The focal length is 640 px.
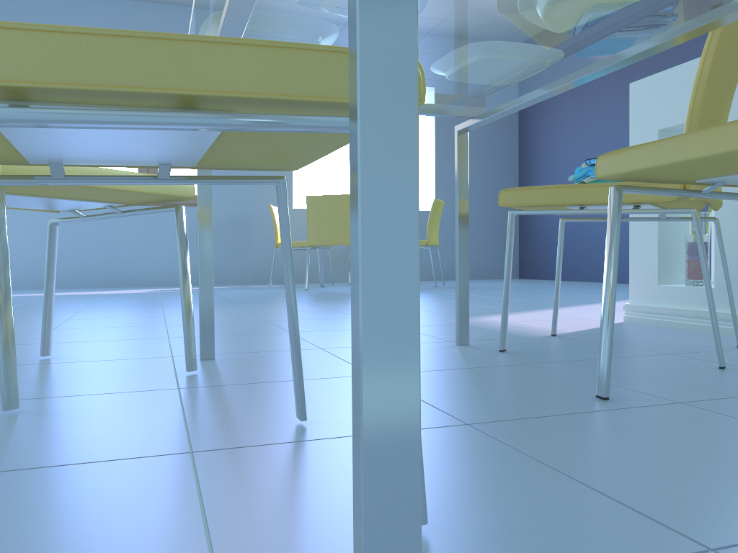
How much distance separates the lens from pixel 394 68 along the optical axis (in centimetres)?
31

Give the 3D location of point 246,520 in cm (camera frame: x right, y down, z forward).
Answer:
(-10, 21, 54)

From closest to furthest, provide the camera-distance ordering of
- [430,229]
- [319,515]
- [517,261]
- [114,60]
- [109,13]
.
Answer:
1. [114,60]
2. [319,515]
3. [430,229]
4. [109,13]
5. [517,261]

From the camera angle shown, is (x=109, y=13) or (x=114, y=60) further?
(x=109, y=13)

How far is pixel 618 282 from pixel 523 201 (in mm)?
4328

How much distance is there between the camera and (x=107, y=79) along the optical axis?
43 cm

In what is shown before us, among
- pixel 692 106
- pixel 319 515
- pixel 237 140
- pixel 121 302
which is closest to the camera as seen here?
pixel 319 515

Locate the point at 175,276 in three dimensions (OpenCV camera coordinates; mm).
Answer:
(-1736, -3, 5735)

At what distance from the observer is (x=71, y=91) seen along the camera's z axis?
1.40ft

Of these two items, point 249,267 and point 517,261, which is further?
point 517,261

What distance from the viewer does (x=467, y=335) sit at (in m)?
1.62

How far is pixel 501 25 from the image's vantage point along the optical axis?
0.99 metres

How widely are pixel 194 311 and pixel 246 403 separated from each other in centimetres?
191

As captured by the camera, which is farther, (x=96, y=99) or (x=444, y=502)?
(x=444, y=502)

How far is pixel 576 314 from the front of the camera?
8.13 feet

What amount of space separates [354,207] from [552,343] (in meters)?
1.43

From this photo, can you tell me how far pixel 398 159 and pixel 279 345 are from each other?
4.53 feet

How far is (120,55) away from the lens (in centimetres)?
43

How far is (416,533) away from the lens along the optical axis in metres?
0.32

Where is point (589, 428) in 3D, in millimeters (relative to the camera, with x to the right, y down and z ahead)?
(281, 195, 816)

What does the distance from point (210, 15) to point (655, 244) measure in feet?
5.29

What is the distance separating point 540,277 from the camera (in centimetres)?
649

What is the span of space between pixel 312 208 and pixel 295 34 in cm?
371
